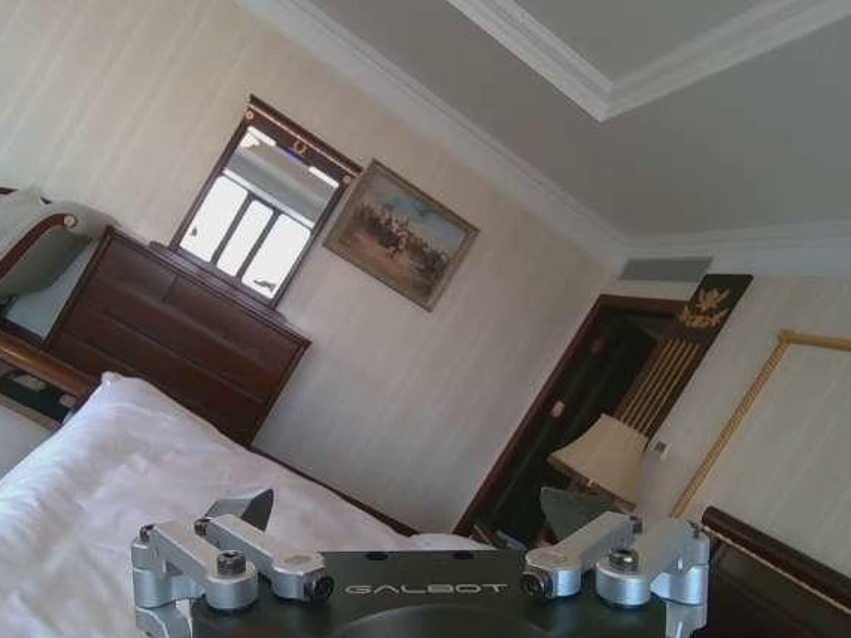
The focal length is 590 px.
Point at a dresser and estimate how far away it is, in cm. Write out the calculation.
Position in the image: (173, 336)
Opposite edges: (76, 288), (280, 390)
Size in the image = √((280 − 76)² + (390 − 288)²) = 228 px
Actual size ≈ 110.7 cm
Depth = focal length × actual size ÷ size in the image = 590 × 110.7 ÷ 228 = 286.5 cm
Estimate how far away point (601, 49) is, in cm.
245.6
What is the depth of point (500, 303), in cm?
376.7
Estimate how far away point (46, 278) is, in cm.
298.4
